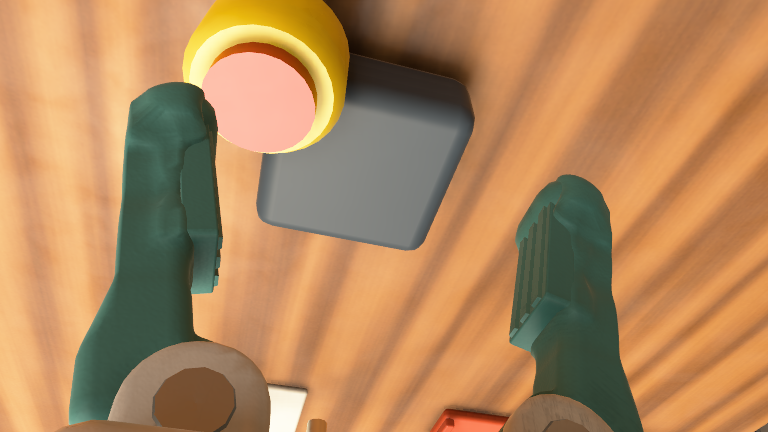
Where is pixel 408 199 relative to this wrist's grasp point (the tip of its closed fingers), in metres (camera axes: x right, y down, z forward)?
(0.013, 0.003, 0.128)

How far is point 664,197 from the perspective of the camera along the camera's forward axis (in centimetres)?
30.2

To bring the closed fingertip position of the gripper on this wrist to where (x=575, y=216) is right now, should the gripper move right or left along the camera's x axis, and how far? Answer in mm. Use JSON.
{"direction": "right", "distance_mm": 42}

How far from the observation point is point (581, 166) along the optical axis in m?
0.287

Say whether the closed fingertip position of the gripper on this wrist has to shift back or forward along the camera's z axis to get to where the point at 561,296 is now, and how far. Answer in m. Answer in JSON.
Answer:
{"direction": "back", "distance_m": 0.027}

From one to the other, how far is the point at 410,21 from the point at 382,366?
0.277 m

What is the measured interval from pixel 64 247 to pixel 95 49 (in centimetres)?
14.6

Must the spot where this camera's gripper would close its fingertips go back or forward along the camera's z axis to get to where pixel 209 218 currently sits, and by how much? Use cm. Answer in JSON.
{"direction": "back", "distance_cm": 3.7}

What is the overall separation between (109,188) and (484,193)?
21.3 cm

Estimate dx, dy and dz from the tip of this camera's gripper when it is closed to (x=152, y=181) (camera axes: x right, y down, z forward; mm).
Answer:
(-39, 5, -33)

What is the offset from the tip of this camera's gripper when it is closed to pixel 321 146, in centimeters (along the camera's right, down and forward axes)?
(-2.7, -1.9, 10.8)

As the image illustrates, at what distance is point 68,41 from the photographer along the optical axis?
24.1 cm

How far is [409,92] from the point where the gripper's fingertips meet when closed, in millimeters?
110

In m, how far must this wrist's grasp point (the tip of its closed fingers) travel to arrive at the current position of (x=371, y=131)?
0.106

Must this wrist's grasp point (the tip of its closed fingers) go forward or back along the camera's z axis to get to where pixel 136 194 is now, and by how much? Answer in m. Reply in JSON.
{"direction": "back", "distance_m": 0.035}

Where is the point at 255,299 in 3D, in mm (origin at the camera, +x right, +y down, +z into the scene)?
(-89, 58, 364)

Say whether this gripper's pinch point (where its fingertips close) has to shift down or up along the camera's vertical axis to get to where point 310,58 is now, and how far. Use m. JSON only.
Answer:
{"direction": "up", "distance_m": 0.044}

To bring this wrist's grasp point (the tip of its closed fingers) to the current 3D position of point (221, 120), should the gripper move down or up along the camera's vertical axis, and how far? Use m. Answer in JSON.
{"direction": "up", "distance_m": 0.023}

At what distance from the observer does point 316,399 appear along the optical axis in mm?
453

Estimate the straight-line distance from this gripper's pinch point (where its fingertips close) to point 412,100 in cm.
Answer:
10.6
